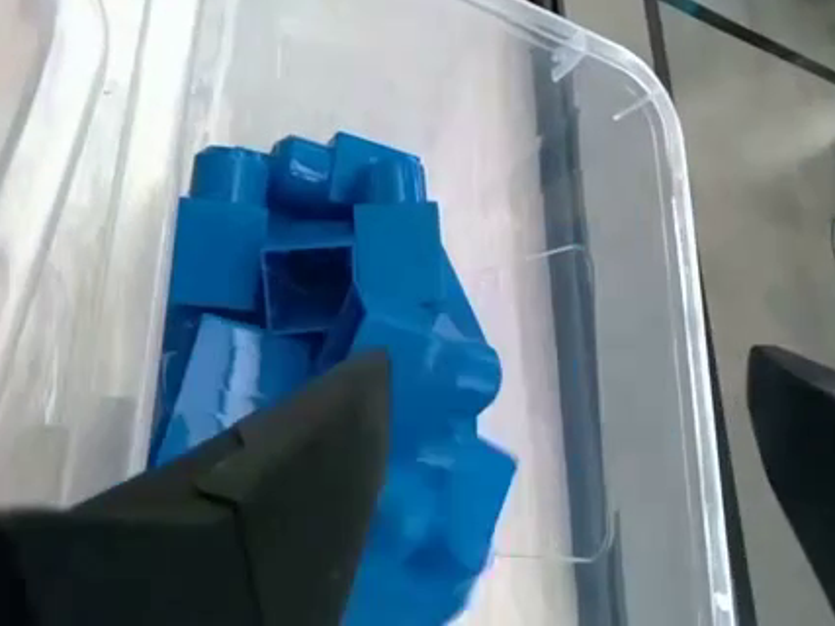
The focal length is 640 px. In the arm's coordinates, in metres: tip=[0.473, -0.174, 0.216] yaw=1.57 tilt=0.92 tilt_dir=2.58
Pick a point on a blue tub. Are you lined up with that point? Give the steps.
Blue tub: pixel (403, 259)
Where the gripper would land if it went straight down: (249, 466)
Gap right in the picture ≈ 0.021 m
Gap up in the picture ≈ 0.069 m
Picture right, in the arm's axes = (cos(yaw), sin(yaw)) = (cos(1.57), sin(1.57)) = (0.001, 1.000)
Picture up, in the arm's axes = (-sin(yaw), cos(yaw)) = (-1.000, 0.001)
Move = gap right × picture right + gap up × picture up = 0.021 × (0.001, 1.000) + 0.069 × (-1.000, 0.001) = (-0.069, 0.021) m
New position = tip + move = (0.473, -0.174) + (-0.069, 0.021) = (0.404, -0.153) m
Distance to move = √((-0.069)² + 0.021²) = 0.072 m
Lined up (within 0.02 m)? 0.072 ≥ 0.02, so no
